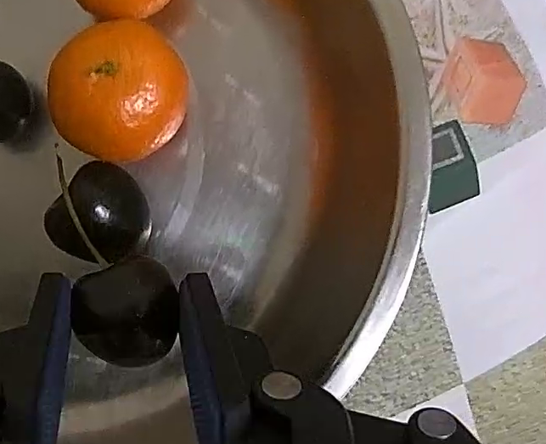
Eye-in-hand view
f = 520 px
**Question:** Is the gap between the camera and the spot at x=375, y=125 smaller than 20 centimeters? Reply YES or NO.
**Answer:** YES

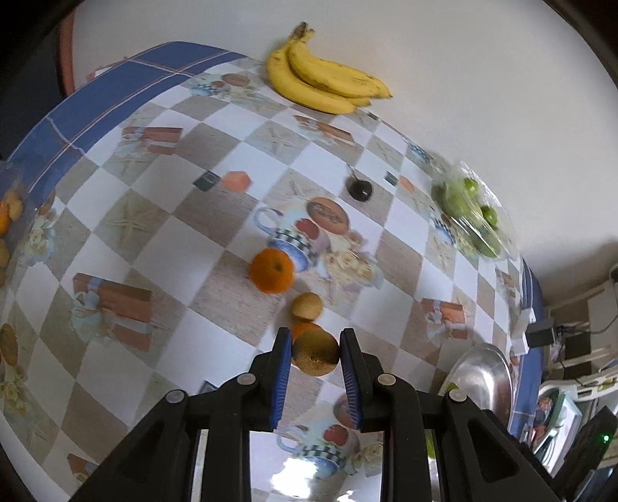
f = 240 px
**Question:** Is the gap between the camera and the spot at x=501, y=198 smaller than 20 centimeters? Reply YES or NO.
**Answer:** NO

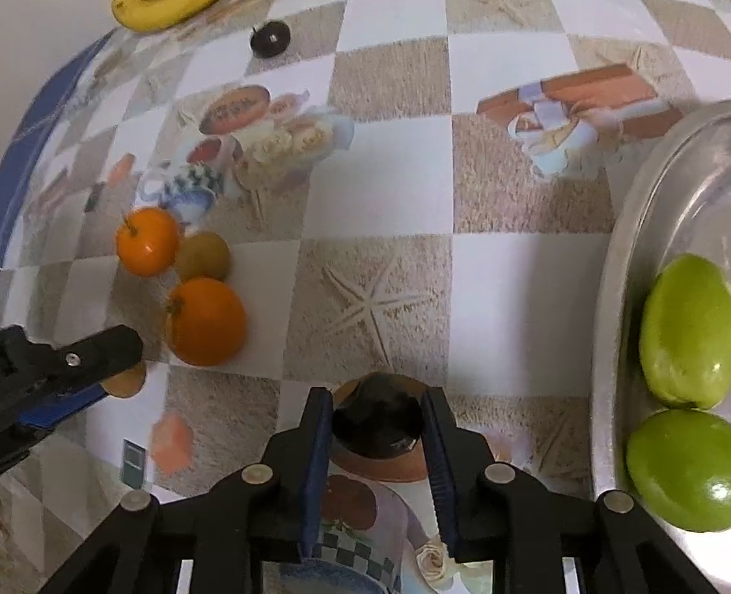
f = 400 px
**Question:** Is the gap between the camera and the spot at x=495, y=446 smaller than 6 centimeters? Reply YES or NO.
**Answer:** NO

